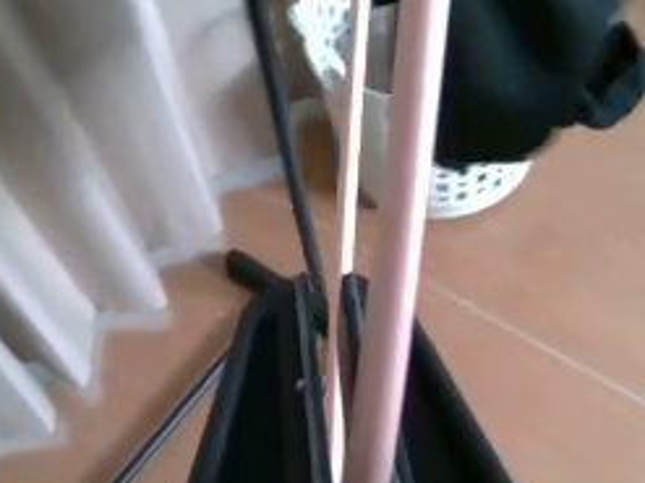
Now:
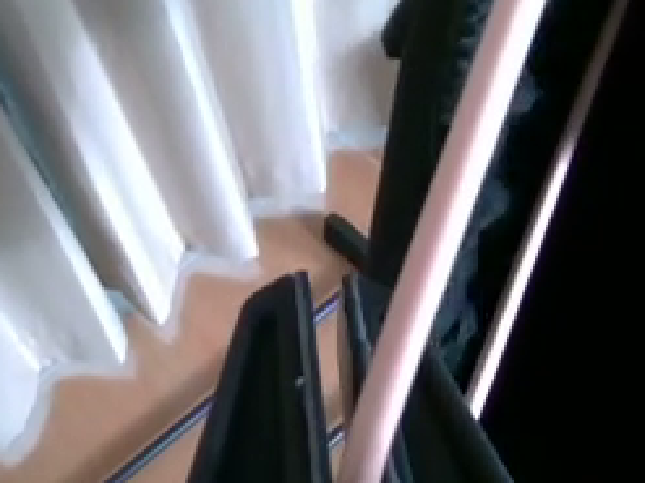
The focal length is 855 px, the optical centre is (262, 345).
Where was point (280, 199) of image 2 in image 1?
[180, 246]
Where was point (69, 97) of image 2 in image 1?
out of view
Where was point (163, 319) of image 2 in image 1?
[85, 382]
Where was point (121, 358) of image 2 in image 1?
[50, 428]
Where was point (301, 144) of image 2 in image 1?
[189, 191]
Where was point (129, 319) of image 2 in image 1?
[52, 388]
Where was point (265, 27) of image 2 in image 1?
[128, 88]
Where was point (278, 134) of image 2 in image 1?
[163, 186]
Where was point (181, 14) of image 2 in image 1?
[44, 90]
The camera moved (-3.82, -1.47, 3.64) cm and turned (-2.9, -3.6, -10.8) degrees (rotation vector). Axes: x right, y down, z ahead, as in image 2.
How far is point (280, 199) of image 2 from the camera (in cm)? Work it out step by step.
In image 1: (180, 246)
Lens distortion: small
Without the rotation = (180, 246) rotated by (2.9, 3.6, 10.8) degrees = (257, 194)
Parallax in x = 257 - 280 = -23 px
Pixels from centre = 257 - 262 = -5 px
Depth = (focal length * move right - pixels from centre * move ahead) / parallax = (855 * (-3.82) - (-5) * 3.64) / (-23) = (-3266.1 - (-18.2)) / (-23) = -3247.9 / (-23) = 141.2 cm
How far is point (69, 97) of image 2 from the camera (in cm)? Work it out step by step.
In image 1: out of view, so can't triangulate
Depth ≈ 92.2 cm
